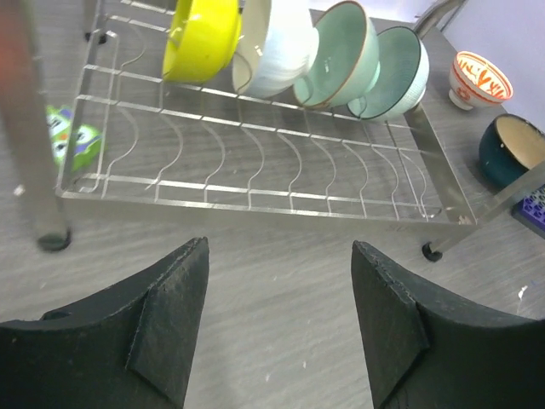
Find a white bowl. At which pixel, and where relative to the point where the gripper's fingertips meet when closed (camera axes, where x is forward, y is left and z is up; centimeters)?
(278, 43), offset (17.9, -0.2, 16.3)

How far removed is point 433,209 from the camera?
0.463 m

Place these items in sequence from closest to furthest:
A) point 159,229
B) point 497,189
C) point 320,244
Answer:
point 159,229
point 320,244
point 497,189

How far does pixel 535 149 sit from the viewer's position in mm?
528

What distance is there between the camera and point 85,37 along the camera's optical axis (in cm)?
42.2

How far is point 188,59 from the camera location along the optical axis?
329 mm

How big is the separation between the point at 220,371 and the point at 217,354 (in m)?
0.013

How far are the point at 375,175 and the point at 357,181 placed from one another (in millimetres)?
34

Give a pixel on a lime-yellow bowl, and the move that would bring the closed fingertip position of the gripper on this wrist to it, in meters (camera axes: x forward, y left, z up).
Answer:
[202, 38], offset (0.167, 0.063, 0.161)

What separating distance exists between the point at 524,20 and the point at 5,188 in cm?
84.0

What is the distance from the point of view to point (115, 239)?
309 millimetres

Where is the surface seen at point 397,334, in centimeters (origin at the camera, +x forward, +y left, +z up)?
(8.9, -3.1, -3.2)

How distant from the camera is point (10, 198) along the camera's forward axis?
0.300 meters

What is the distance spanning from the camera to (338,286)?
1.161ft

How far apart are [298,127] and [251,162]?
0.309 ft

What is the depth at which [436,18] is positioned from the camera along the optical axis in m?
0.452

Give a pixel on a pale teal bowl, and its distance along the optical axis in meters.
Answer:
[346, 56], 0.390 meters

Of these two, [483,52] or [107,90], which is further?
[483,52]

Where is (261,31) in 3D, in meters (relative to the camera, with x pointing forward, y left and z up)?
(0.339, 0.010, 0.160)

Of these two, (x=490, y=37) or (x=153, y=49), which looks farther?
(x=490, y=37)
